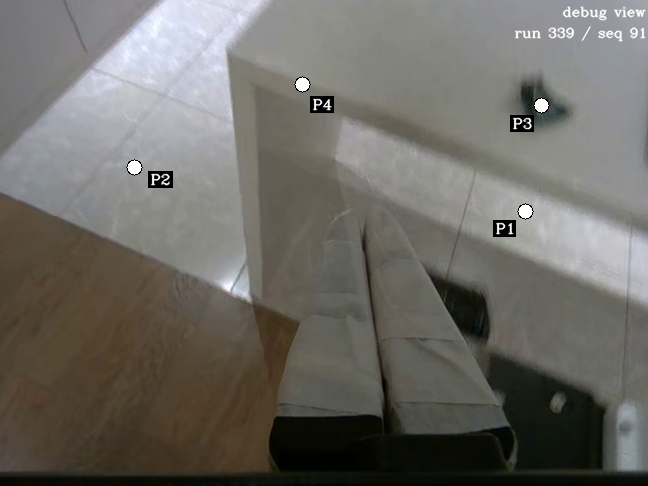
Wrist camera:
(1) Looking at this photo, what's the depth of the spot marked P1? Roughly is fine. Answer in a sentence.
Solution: The z-distance from the camera to the spot marked P1 is 1.6 meters.
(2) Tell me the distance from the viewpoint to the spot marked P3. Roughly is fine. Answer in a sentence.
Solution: The depth of the spot marked P3 is 0.6 meters.
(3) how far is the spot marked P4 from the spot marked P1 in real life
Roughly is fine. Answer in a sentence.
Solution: As the crow flies, the spot marked P1 to the spot marked P4 is 1.3 meters.
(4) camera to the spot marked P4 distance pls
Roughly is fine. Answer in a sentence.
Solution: The spot marked P4 is at a depth of 0.6 meters.
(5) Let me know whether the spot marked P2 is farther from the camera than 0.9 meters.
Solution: Yep.
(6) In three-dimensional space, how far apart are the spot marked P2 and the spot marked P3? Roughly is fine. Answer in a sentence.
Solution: From the spot marked P2 to the spot marked P3 it is 1.4 meters.
